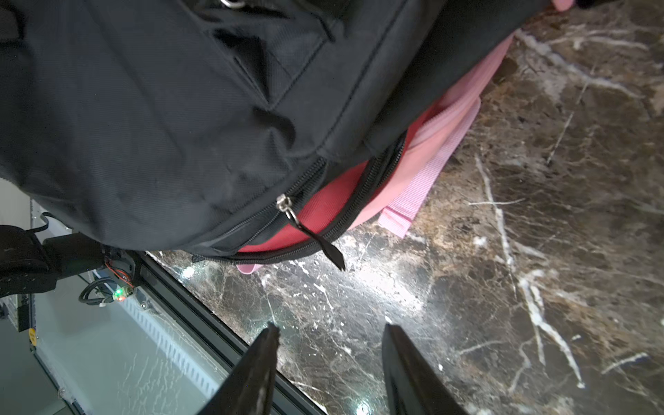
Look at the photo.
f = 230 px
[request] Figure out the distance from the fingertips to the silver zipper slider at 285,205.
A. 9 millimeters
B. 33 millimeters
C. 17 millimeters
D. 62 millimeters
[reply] D
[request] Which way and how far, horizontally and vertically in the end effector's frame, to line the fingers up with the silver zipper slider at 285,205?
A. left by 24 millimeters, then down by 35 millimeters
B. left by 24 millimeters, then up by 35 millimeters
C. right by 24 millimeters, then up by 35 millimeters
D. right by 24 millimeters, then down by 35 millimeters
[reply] B
